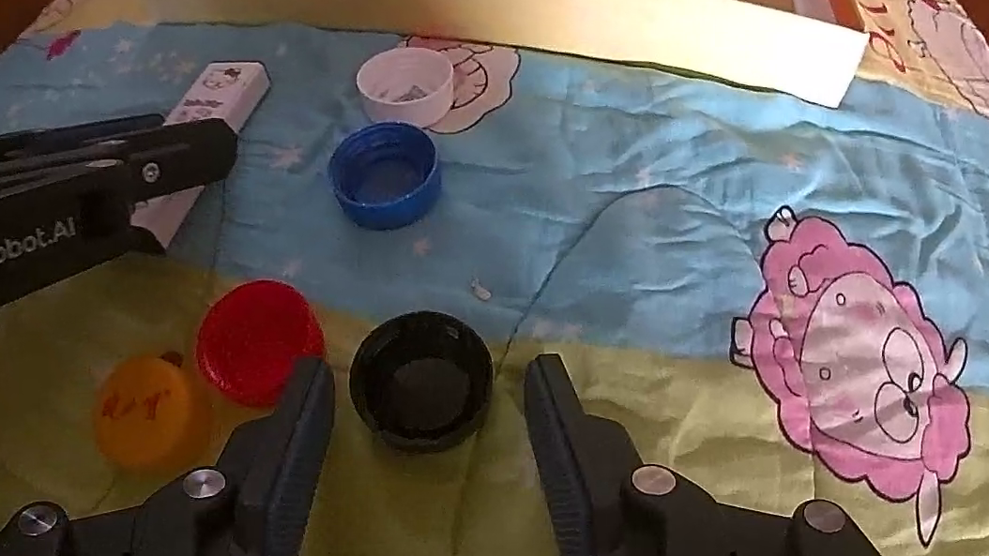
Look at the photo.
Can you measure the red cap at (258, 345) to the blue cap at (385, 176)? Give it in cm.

6.1 centimetres.

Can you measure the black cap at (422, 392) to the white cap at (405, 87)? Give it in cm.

9.8 centimetres.

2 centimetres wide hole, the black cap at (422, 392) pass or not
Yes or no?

No.

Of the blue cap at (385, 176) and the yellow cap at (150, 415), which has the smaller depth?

The yellow cap.

